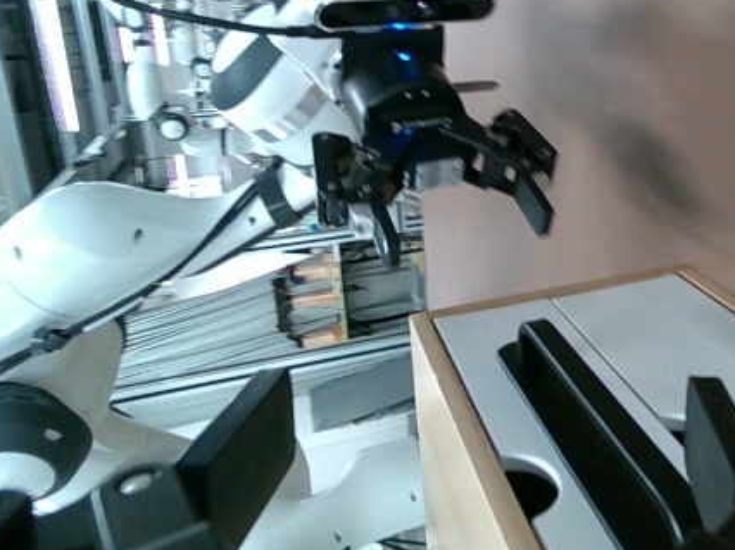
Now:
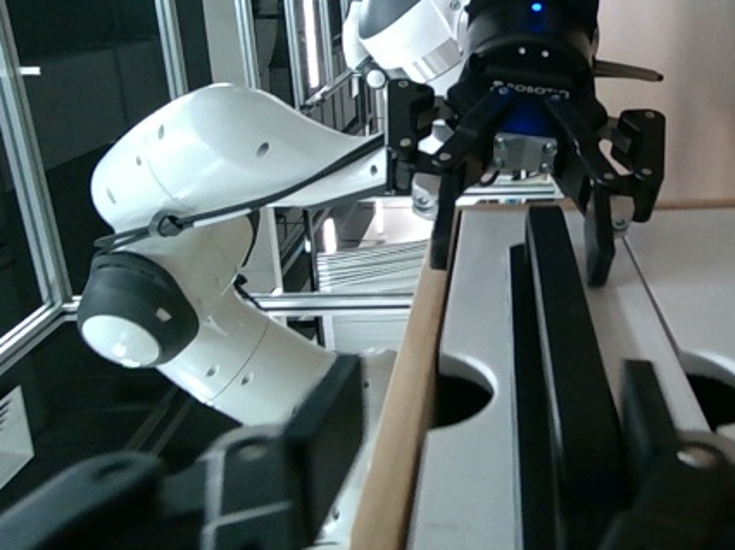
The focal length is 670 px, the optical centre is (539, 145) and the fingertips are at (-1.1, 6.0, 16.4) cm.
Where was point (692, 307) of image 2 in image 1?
[647, 375]
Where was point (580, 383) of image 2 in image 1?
[639, 447]
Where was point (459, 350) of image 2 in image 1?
[511, 449]
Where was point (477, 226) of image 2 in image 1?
[454, 332]
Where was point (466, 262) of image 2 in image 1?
[469, 370]
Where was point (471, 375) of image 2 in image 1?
[531, 468]
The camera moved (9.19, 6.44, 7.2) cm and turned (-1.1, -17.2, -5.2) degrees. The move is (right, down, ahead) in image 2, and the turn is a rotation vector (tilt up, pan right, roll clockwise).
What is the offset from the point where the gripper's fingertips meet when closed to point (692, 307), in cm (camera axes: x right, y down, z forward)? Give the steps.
Match in image 1: (647, 375)
Lens distortion: small
Without the rotation = (647, 375) rotated by (1.1, 17.2, 5.2) degrees = (845, 401)
Disparity in x = 845 - 692 = 153 px
Pixels from centre = 845 - 539 = 306 px
Depth = (focal length · move right - pixels from centre · move ahead) / disparity = (670 · 9.19 - 306 · 7.2) / 153 = (6157.3 - 2203.2) / 153 = 3954.1 / 153 = 25.8 cm
Right of the camera = (x - centre x) · depth / focal length = (692 - 539) · 25.8 / 670 = 5.9 cm
Down from the camera = (y - centre y) · depth / focal length = (307 - 145) · 25.8 / 670 = 6.2 cm
From the fingertips = (right, down, depth) - fingertips = (5.9, 6.2, 25.8) - (-1.1, 6.0, 16.4) = (7.0, 0.2, 9.4) cm
Between the fingers? no
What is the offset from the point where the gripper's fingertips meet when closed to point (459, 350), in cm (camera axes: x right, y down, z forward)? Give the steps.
Match in image 1: (511, 449)
Lens distortion: small
Without the rotation = (511, 449) rotated by (1.1, 17.2, 5.2) degrees = (687, 447)
Disparity in x = 687 - 459 = 228 px
Pixels from centre = 687 - 539 = 148 px
Depth = (focal length · move right - pixels from centre · move ahead) / disparity = (670 · 9.19 - 148 · 7.2) / 228 = (6157.3 - 1065.6) / 228 = 5091.7 / 228 = 22.3 cm
Right of the camera = (x - centre x) · depth / focal length = (459 - 539) · 22.3 / 670 = -2.7 cm
Down from the camera = (y - centre y) · depth / focal length = (350 - 145) · 22.3 / 670 = 6.8 cm
From the fingertips = (right, down, depth) - fingertips = (-2.7, 6.8, 22.3) - (-1.1, 6.0, 16.4) = (-1.6, 0.8, 5.9) cm
Between the fingers? no
